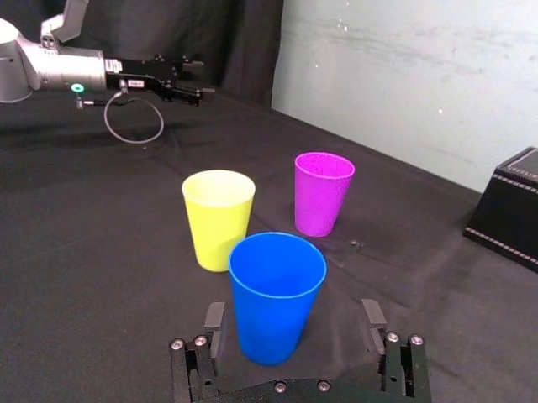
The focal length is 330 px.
Q: Work out how long the blue cup at (277, 269) is.
A: 92 mm
Q: Find the true width of the blue cup at (277, 269).
A: 54 mm
Q: Which has more distance from the camera: the blue cup at (277, 269) or the yellow-green cup at (217, 195)?
A: The yellow-green cup
